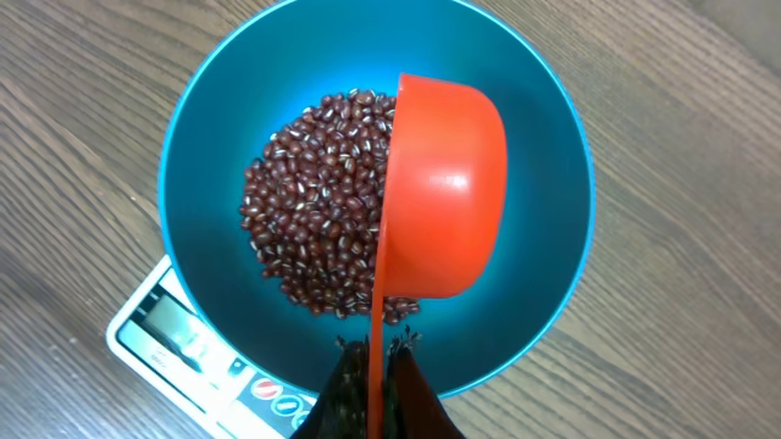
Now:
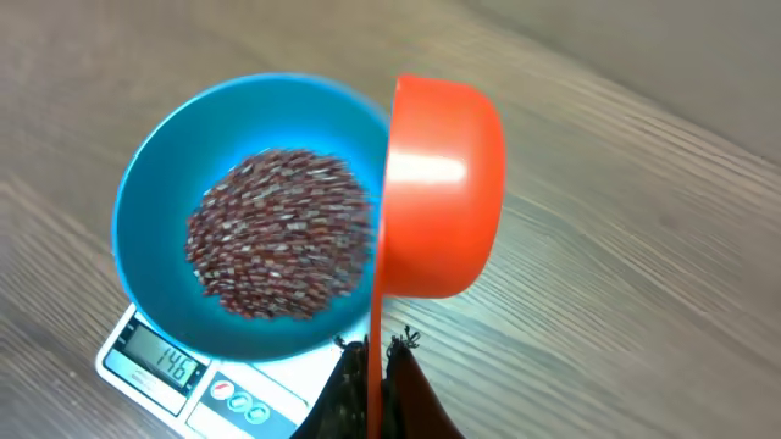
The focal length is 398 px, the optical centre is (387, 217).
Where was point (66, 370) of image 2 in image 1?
[65, 333]
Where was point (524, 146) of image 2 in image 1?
[648, 133]
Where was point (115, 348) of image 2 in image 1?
[132, 318]
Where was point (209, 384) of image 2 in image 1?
[250, 381]
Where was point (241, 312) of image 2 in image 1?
[307, 304]
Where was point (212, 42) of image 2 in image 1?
out of view
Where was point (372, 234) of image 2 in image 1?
hidden
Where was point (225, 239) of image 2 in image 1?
[297, 207]
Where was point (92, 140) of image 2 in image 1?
[107, 39]
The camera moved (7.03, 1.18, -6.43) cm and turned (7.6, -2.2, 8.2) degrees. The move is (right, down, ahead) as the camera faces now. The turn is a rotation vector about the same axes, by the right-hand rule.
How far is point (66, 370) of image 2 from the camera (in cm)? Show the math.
In image 1: (65, 333)
Lens distortion: small
Without the rotation = (65, 333) rotated by (-7.6, 2.2, -8.2) degrees = (96, 434)
Disparity in y = 434 - 370 = 64 px
Pixels from centre = 434 - 217 = 217 px
Depth = (focal length * move down - pixels from centre * move ahead) / disparity = (398 * 1.18 - 217 * (-6.43)) / 64 = (469.64 - (-1395.31)) / 64 = 1864.95 / 64 = 29.1 cm
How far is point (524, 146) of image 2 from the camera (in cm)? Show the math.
In image 1: (648, 133)
Lens distortion: small
Without the rotation = (648, 133) rotated by (-7.6, 2.2, -8.2) degrees = (652, 148)
Disparity in x = 652 - 524 = 128 px
Pixels from centre = 652 - 387 = 265 px
Depth = (focal length * move right - pixels from centre * move ahead) / disparity = (398 * 7.03 - 265 * (-6.43)) / 128 = (2797.94 - (-1703.95)) / 128 = 4501.89 / 128 = 35.2 cm
